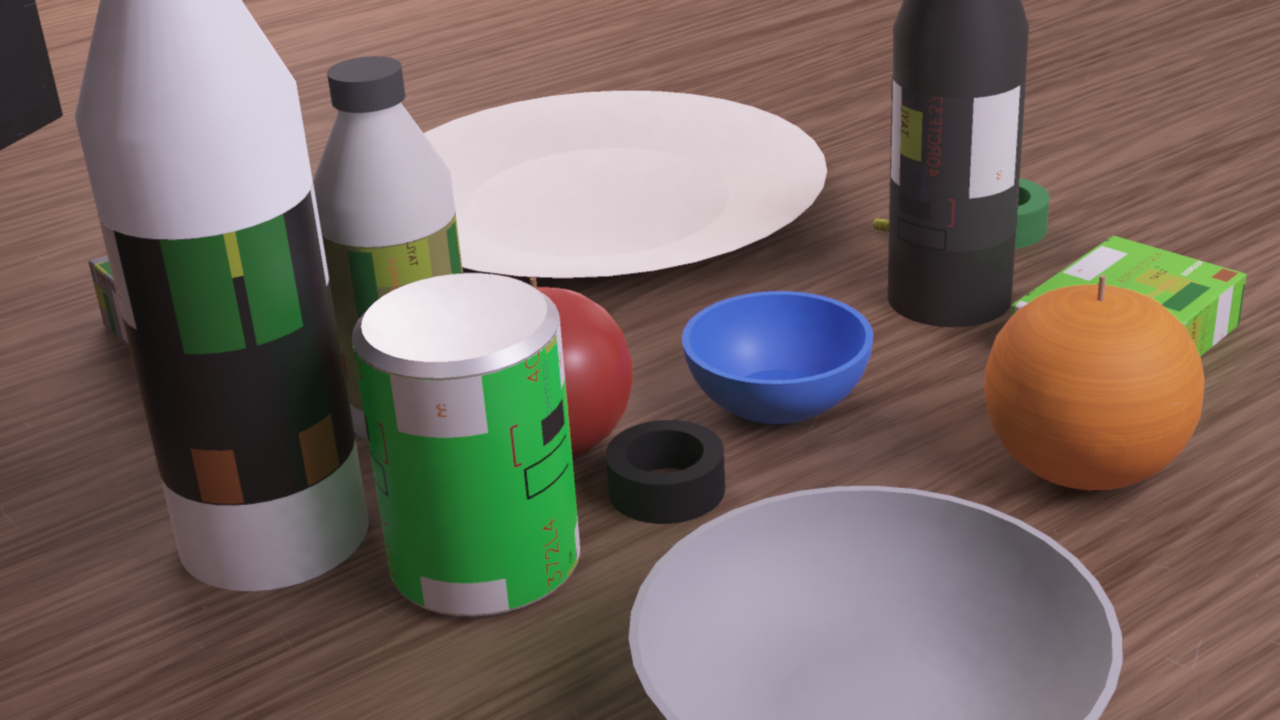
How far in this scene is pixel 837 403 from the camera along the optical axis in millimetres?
712

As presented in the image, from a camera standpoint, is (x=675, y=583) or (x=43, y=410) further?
(x=43, y=410)

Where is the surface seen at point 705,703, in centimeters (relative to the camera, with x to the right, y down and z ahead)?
(2.2, 11.4, 55.2)

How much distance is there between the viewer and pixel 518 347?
22.41 inches

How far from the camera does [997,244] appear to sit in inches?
30.36

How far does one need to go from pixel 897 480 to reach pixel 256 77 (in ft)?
0.987

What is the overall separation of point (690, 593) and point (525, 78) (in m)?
0.610

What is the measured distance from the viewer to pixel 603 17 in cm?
122.1

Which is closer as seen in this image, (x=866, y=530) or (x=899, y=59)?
(x=866, y=530)

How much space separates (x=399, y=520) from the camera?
0.601 metres

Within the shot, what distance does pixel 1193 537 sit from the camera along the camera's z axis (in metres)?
0.635

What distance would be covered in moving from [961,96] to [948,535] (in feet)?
0.742

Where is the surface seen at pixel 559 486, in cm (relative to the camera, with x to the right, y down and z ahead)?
(-2.9, 4.6, 60.7)

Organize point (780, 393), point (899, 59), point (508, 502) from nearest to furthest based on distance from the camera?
point (508, 502) → point (780, 393) → point (899, 59)

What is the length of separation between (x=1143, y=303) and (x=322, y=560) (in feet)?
1.093

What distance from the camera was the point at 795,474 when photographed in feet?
2.254

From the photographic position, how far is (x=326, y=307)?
614mm

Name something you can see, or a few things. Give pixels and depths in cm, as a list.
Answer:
- plate [621,181]: 94.9 cm
- bowl [777,352]: 75.7 cm
